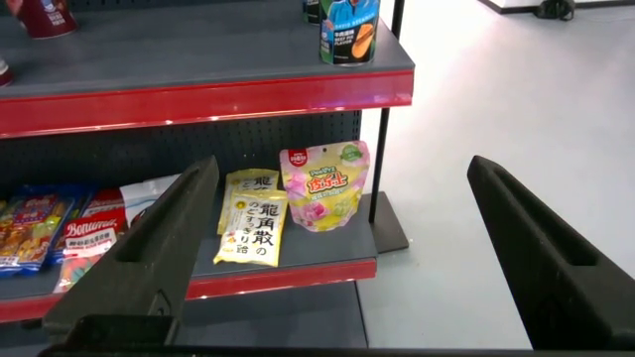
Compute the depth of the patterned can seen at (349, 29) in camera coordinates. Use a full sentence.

From the lens, the patterned can seen at (349, 29) is about 34.3 cm away.

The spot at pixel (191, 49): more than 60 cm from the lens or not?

No

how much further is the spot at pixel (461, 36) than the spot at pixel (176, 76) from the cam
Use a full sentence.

Measured from the camera, the spot at pixel (461, 36) sits behind the spot at pixel (176, 76) by 217.3 cm.

